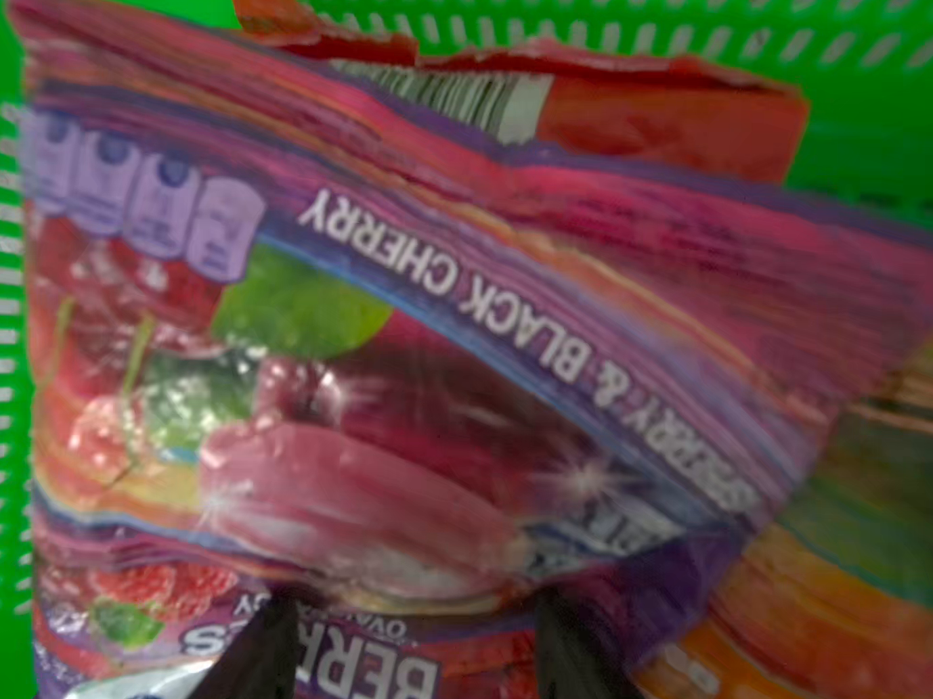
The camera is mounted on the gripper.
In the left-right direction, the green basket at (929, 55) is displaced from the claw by 9.2 centimeters right.
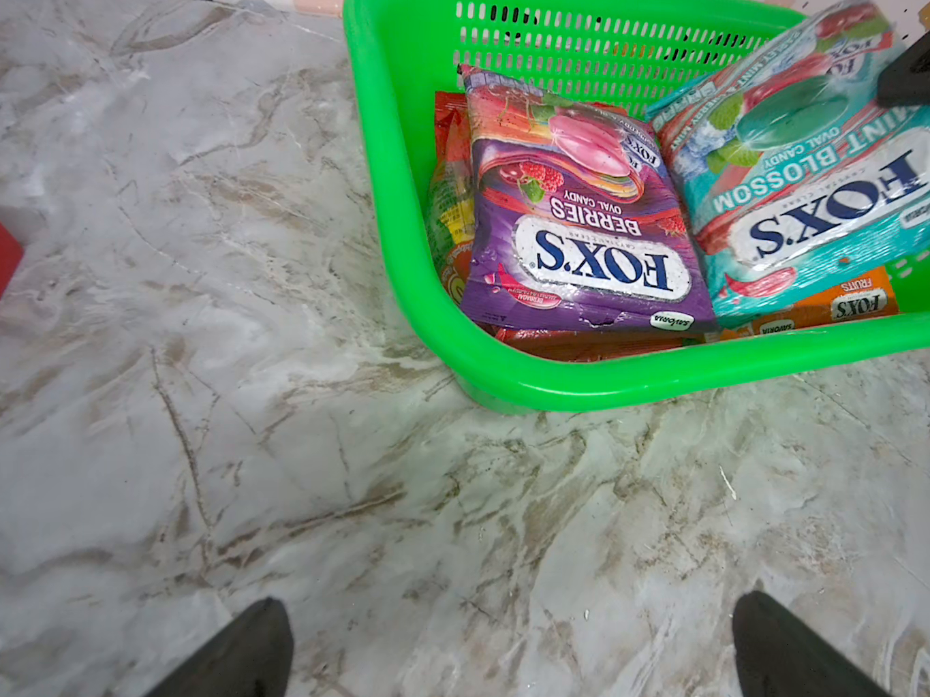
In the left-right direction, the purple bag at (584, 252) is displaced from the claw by 3.3 centimeters right.
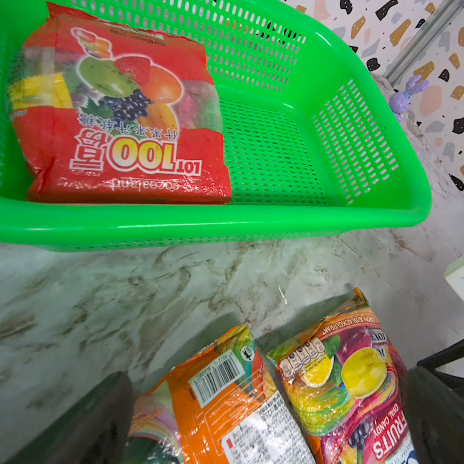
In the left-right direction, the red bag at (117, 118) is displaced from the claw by 10.1 centimeters left.
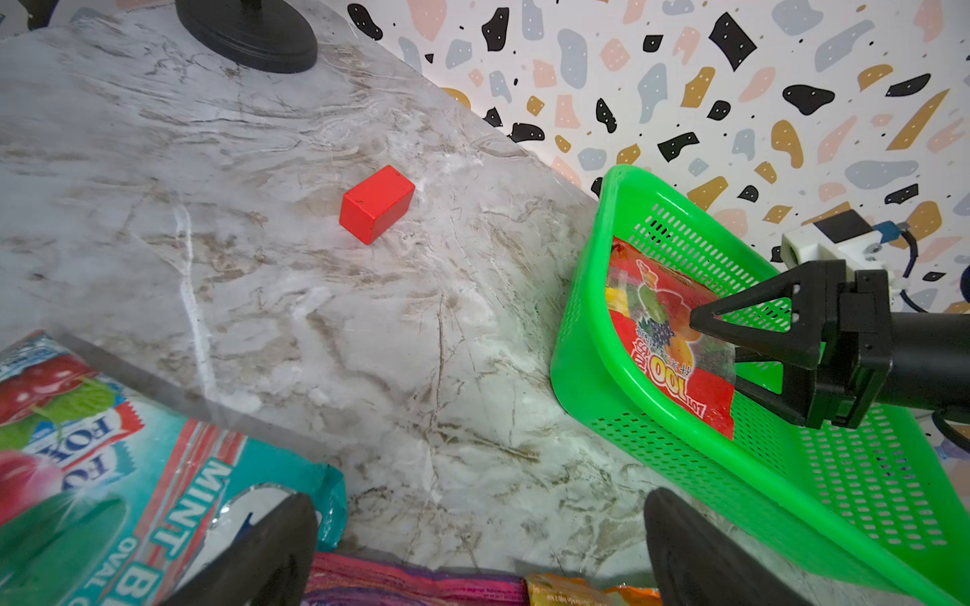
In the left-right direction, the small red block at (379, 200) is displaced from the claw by 7.4 centimeters left.
